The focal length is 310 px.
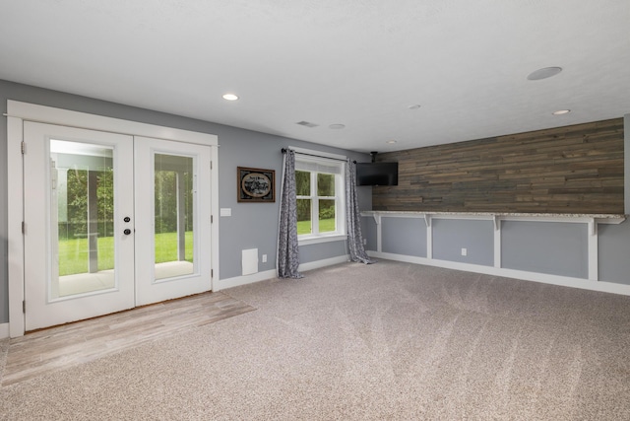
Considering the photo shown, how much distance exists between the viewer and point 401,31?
2043 millimetres

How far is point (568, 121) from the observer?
169 inches

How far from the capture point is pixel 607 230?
4164 mm

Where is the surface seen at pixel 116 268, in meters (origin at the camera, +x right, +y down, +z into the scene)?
(-2.25, 0.66, 3.51)

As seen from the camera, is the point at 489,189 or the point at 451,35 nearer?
the point at 451,35

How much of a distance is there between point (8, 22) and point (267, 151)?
3.22 metres

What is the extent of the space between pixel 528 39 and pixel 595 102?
210 centimetres

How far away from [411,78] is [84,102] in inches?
132

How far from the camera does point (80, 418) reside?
1.77 meters

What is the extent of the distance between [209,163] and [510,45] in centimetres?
352

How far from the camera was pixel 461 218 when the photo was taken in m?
5.57

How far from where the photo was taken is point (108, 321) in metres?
3.22

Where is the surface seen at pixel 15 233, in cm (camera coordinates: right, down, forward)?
(-281, 21, 289)

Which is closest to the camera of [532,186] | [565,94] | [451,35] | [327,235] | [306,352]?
[451,35]

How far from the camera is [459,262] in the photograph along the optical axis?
18.4 feet

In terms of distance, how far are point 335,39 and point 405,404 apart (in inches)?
94.8

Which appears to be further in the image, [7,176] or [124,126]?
[124,126]

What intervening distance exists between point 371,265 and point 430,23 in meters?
4.56

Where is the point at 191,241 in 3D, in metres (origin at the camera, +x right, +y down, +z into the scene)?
(-1.66, 0.41, 4.14)

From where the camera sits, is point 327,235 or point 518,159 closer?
point 518,159

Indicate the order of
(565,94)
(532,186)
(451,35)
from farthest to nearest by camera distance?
(532,186)
(565,94)
(451,35)

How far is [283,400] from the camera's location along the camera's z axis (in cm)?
191

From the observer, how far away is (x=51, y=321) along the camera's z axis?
10.2 feet
